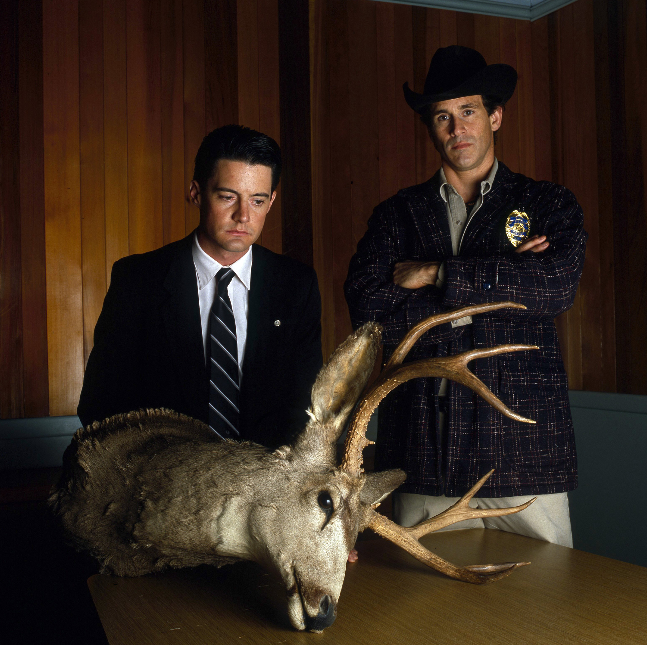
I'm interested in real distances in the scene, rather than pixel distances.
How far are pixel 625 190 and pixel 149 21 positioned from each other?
2.73 meters

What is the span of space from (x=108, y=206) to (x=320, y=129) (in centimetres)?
130

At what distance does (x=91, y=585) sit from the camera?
1.12 meters

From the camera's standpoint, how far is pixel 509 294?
152cm

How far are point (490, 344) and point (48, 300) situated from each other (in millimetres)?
2346

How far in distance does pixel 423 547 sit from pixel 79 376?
2428 mm

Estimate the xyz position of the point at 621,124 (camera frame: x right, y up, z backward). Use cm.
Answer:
(165, 109, -330)

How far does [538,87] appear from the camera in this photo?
12.8 feet

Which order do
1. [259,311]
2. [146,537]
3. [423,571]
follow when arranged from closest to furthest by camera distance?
[146,537] < [423,571] < [259,311]

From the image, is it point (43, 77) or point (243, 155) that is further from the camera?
point (43, 77)

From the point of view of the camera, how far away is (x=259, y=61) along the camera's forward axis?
3410mm

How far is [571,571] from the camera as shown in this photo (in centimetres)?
123

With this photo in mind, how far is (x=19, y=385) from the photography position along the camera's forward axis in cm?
298

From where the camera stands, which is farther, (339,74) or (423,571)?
(339,74)

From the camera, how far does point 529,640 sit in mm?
943

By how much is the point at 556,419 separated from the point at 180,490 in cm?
107

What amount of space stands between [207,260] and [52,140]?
198 centimetres

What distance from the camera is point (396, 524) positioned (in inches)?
44.7

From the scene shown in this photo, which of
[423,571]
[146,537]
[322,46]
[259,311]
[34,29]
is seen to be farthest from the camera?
[322,46]

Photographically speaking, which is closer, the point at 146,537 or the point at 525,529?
the point at 146,537

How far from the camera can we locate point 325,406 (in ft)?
3.58

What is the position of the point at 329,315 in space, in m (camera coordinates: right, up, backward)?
(0.03, 0.04, -3.57)

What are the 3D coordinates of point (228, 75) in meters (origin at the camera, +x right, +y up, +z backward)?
(-0.53, 1.39, -3.35)
